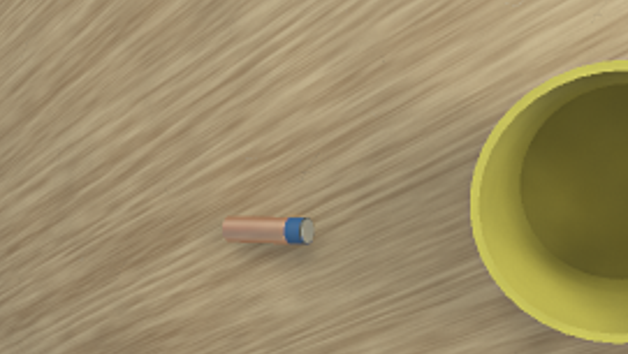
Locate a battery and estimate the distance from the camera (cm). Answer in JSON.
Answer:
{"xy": [267, 230], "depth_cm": 32.7}

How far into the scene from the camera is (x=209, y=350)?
372mm

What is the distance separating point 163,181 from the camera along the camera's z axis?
377 mm

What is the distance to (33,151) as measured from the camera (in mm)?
427

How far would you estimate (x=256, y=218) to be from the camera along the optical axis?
33.5 cm

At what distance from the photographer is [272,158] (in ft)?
1.113
